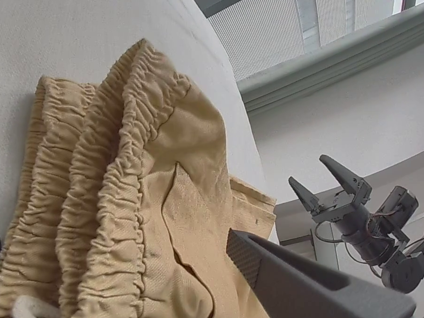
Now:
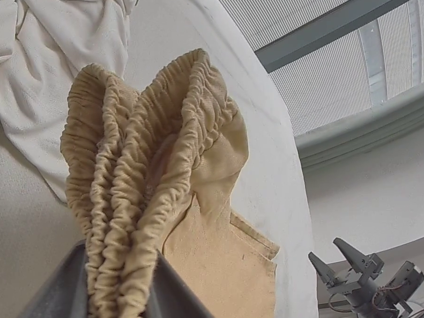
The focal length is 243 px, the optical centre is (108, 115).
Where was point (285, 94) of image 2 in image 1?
[221, 40]
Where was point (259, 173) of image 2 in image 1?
hidden
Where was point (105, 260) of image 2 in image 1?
moved
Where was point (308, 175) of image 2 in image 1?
[252, 119]
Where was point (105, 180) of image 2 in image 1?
moved
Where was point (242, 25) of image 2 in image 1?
out of view
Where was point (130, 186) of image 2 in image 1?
moved
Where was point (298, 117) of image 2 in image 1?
[236, 64]
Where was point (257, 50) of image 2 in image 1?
out of view
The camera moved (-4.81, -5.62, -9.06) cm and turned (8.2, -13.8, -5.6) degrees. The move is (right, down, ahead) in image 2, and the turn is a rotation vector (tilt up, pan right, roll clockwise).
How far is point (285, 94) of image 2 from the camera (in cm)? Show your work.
In image 1: (221, 40)
Lens distortion: too large to triangulate
Estimated depth ≈ 134.0 cm
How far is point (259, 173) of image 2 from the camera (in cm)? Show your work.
In image 1: hidden, so can't triangulate
Estimated depth ≈ 45.0 cm
